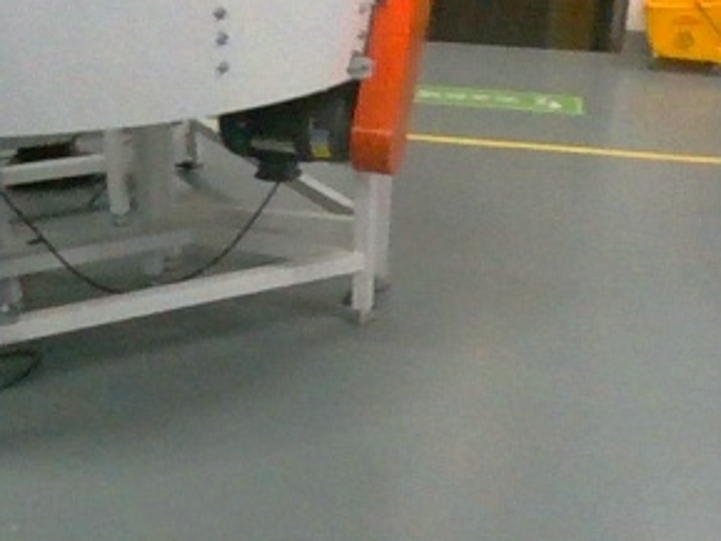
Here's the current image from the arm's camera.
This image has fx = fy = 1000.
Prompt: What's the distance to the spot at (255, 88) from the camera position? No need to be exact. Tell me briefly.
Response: From the lens, the spot at (255, 88) is about 73 inches away.

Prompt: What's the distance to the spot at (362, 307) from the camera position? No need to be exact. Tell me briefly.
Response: From the lens, the spot at (362, 307) is about 95 inches away.

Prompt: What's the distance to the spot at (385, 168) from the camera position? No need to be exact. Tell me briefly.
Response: From the lens, the spot at (385, 168) is about 82 inches away.

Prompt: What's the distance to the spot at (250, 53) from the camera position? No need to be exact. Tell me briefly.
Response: From the lens, the spot at (250, 53) is about 72 inches away.

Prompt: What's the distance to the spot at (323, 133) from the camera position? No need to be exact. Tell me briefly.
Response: From the lens, the spot at (323, 133) is about 83 inches away.

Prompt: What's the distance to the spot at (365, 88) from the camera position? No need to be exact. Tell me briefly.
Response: From the lens, the spot at (365, 88) is about 82 inches away.

